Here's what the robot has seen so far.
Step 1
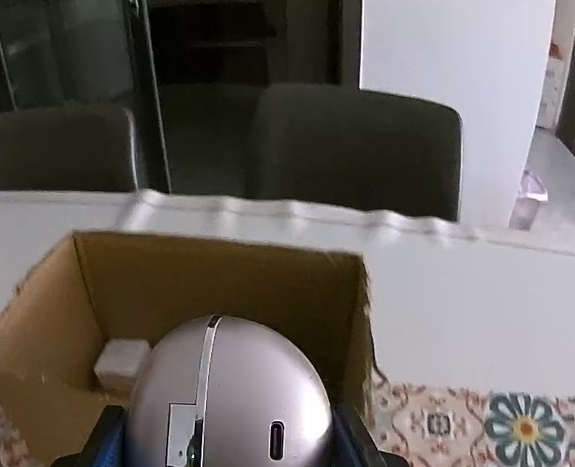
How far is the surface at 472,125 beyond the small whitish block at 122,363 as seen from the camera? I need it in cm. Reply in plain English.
About 102.1 cm.
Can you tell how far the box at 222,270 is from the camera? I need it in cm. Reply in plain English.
Roughly 33.6 cm.
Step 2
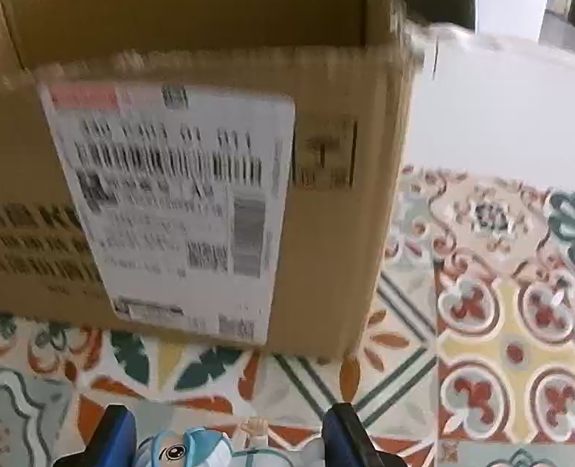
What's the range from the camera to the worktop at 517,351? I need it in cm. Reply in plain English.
Maybe 22.1 cm.
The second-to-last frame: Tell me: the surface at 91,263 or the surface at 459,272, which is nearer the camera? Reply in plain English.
It looks like the surface at 91,263 is nearer.
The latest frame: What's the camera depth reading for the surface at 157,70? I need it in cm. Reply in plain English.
11.2 cm from the camera.
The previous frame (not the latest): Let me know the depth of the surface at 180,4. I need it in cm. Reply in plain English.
About 271.2 cm from the camera.
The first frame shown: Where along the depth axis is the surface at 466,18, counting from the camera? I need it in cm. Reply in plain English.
119.2 cm from the camera.
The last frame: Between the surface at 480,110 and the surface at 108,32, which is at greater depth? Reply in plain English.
I'd go with the surface at 480,110.
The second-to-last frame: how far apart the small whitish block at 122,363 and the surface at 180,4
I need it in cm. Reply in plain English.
About 292.0 cm, straight-line.
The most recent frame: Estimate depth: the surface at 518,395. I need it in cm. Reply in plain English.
Its depth is about 20.4 cm.
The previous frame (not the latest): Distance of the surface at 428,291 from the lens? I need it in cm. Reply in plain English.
It's roughly 51.7 cm from the lens.
